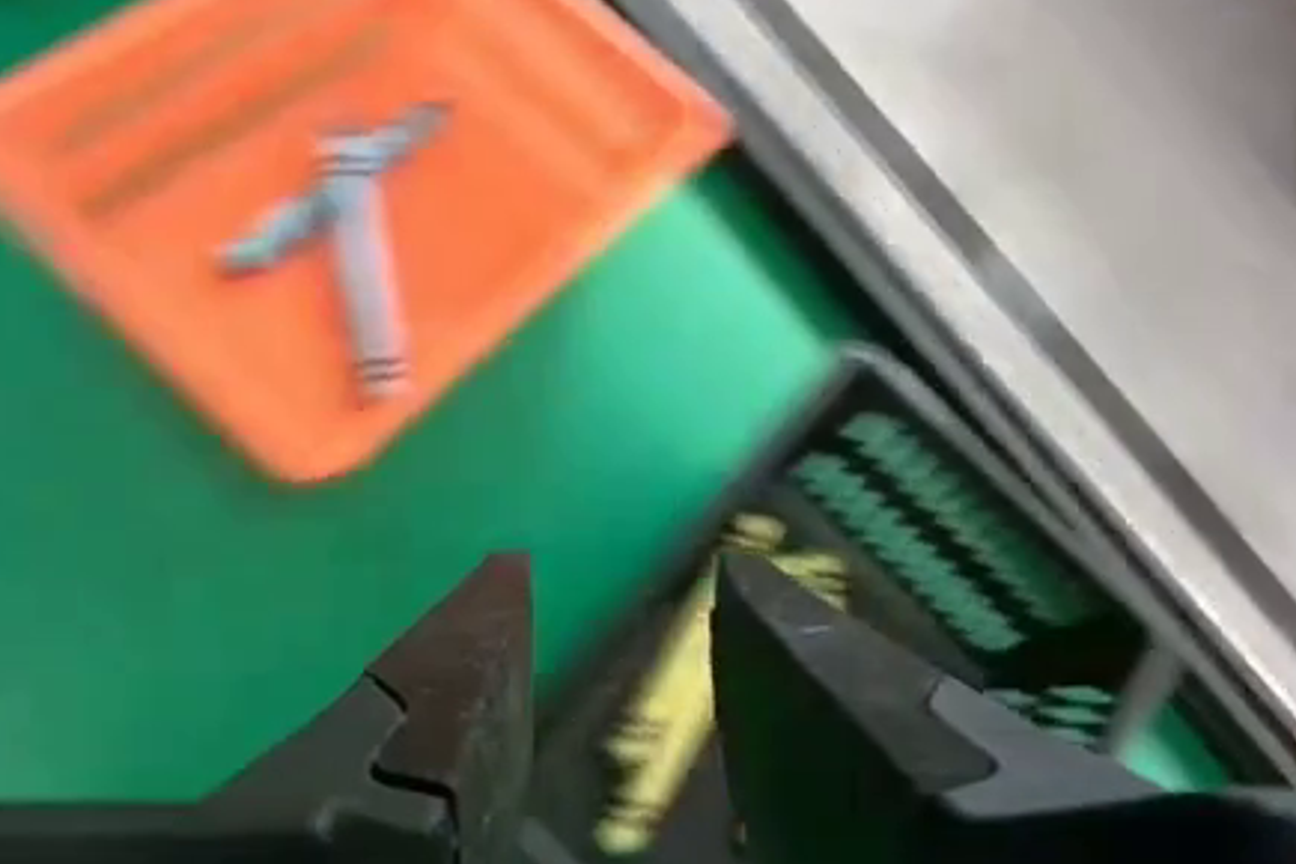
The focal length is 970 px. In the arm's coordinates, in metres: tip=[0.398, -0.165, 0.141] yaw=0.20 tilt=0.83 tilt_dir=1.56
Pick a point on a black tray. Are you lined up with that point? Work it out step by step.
Black tray: pixel (913, 549)
Where the gripper would land if lowered straight down: (461, 760)
Gap right in the image ≈ 0.124 m
Gap up in the image ≈ 0.059 m
Image right, in the arm's axes = (cos(yaw), sin(yaw)) = (cos(0.20), sin(0.20)) = (0.980, 0.199)
Image up, in the arm's axes = (-sin(yaw), cos(yaw)) = (-0.199, 0.980)
Move = gap right × image right + gap up × image up = 0.124 × (0.980, 0.199) + 0.059 × (-0.199, 0.980) = (0.110, 0.082) m
Target = tip + move = (0.398, -0.165) + (0.110, 0.082) = (0.508, -0.083) m
Length of the move = √(0.110² + 0.082²) = 0.137 m
Lined up (within 0.02 m)? 0.137 ≥ 0.02, so no
